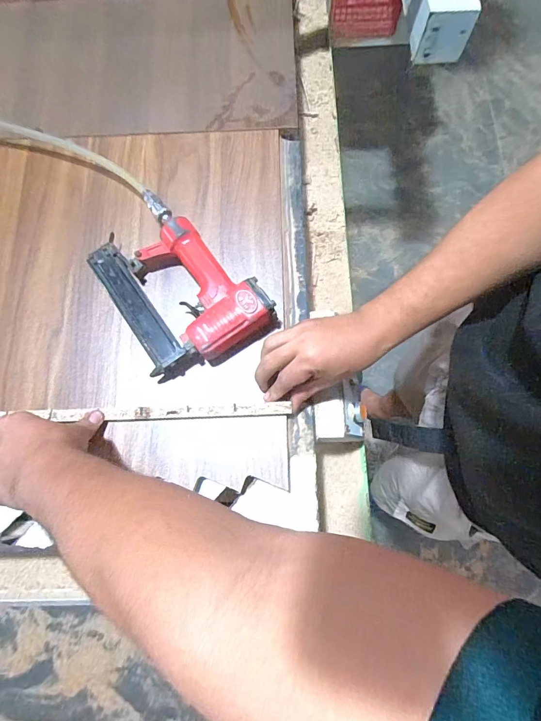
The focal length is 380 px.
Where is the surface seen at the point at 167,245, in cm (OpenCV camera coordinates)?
(-14.0, -15.6, 51.7)

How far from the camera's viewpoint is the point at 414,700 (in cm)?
10.5

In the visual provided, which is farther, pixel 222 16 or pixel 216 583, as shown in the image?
pixel 222 16

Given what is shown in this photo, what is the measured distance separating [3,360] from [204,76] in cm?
54.6

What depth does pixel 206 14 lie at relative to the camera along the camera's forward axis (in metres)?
0.651

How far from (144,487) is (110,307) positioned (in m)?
0.358

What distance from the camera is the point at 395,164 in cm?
162.2

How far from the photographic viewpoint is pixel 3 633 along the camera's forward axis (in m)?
1.248

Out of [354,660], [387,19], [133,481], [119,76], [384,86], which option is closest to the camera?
[354,660]

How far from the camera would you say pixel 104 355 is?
519 mm

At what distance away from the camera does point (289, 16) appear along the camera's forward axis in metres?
0.650

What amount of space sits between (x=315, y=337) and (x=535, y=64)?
2.126m

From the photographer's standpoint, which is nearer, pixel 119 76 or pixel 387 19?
pixel 119 76

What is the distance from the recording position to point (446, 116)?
1.650 m

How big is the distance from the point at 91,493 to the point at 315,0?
3.567 ft

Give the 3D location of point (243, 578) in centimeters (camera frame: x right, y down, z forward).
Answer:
(-1.1, 9.3, 16.3)

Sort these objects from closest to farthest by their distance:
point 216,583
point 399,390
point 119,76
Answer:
point 216,583 → point 119,76 → point 399,390

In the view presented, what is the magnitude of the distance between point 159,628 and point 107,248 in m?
0.477

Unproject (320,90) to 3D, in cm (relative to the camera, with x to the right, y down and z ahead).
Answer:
(10.3, -55.2, 78.0)

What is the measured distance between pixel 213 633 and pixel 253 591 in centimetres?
2.0

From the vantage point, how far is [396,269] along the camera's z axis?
1.505m

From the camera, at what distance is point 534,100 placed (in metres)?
1.637

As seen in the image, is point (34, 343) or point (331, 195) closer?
point (34, 343)
